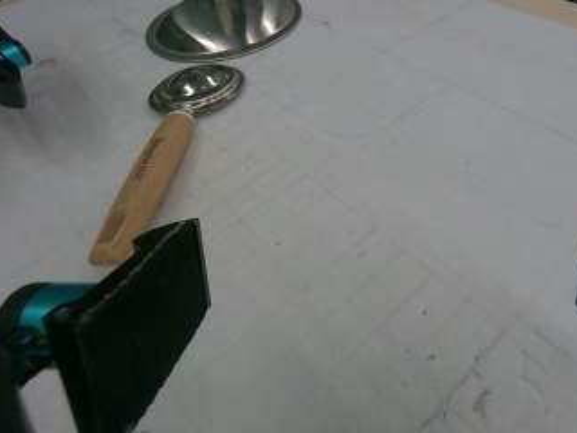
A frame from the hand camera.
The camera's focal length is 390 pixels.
- Check whether the wooden handle measures more than 2 in from side to side. Return a boolean.
= False
